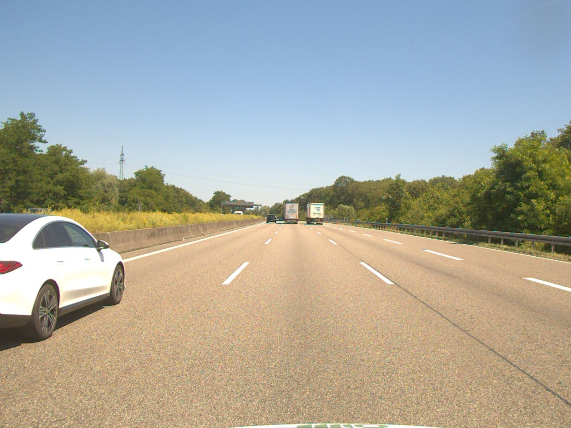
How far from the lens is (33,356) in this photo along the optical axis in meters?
6.36

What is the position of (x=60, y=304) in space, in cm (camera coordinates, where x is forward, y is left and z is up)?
(746, 285, -109)

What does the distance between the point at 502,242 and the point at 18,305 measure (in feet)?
90.5

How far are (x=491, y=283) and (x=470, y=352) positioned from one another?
289 inches

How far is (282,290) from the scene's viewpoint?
38.3 ft

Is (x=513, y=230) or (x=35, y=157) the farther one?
(x=35, y=157)

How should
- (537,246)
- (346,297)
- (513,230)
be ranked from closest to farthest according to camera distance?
(346,297)
(537,246)
(513,230)

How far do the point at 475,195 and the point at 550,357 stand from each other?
111ft

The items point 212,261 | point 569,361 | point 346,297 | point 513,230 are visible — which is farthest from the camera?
point 513,230

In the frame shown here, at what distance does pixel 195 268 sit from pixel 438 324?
31.4 ft

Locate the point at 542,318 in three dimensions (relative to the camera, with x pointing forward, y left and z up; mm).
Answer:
(8608, -3904, -1521)

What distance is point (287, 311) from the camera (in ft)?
30.1

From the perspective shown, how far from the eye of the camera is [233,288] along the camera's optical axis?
39.2 feet

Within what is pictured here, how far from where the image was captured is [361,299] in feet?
34.5

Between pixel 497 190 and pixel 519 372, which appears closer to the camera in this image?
pixel 519 372

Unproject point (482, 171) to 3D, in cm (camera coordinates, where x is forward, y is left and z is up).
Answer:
(3843, -1335, 277)

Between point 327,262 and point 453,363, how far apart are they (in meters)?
12.5

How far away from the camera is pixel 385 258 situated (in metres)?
20.2

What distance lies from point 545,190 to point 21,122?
56.2 meters

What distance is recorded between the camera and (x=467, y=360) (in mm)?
6063

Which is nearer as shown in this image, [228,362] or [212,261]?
[228,362]

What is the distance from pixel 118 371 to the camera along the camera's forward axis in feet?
18.5

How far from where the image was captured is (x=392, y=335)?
7474 millimetres
